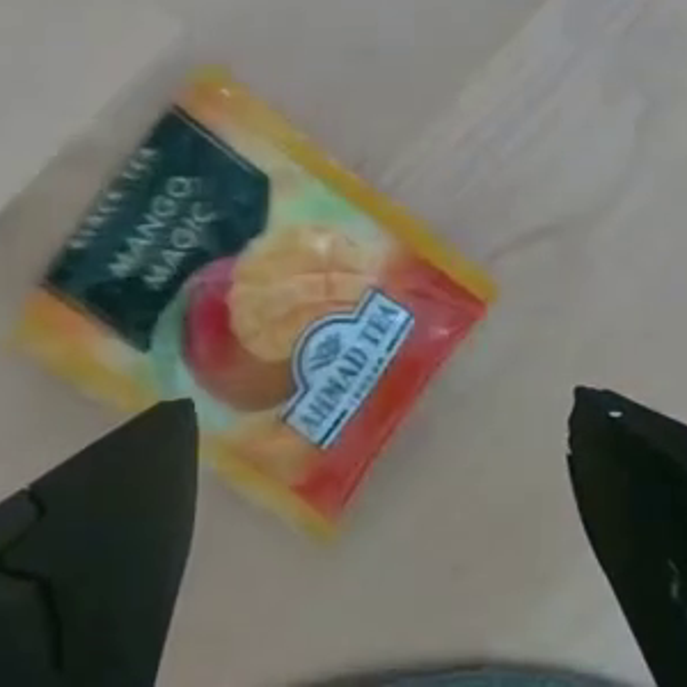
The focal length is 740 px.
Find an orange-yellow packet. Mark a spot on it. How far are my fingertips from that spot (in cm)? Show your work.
Where the fingertips would meet: at (379, 411), depth ≈ 11.0 cm
Orange-yellow packet: at (250, 289), depth ≈ 14.9 cm
Ahead = object depth - fingertip depth = 14.9 - 11.0 = 3.9 cm
Right of the fingertips ≈ -2.2 cm
Down from the fingertips ≈ -1.8 cm
Distance = √(ahead² + right² + down²) = √(3.9² + (-2.2)² + (-1.8)²) = 4.8 cm
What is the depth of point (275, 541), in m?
0.155
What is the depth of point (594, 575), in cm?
16.9
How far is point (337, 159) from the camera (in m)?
0.152
